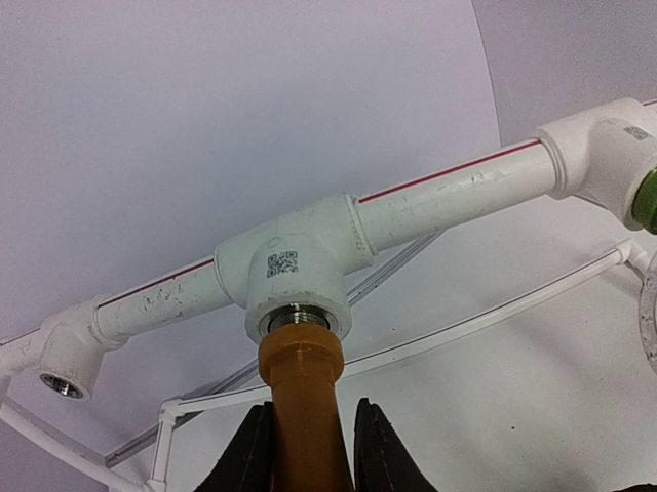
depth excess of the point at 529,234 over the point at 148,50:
20.8 cm
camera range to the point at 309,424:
8.0 cm
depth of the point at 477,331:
48.3 cm
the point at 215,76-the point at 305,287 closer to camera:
the point at 305,287
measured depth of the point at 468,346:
47.2 cm
